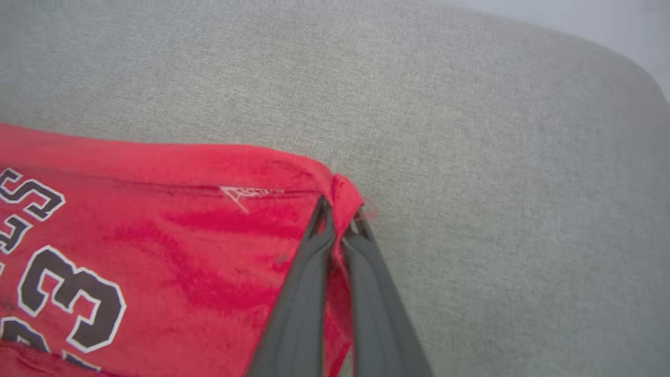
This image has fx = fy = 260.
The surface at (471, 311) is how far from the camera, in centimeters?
It's 16 centimeters away.

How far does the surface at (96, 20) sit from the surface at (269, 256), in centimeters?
Just about 31 centimeters.

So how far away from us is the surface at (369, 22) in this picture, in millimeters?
255 millimeters.

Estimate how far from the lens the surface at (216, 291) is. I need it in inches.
6 inches.

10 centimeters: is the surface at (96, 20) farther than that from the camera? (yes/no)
yes

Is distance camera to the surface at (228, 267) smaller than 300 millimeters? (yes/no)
yes

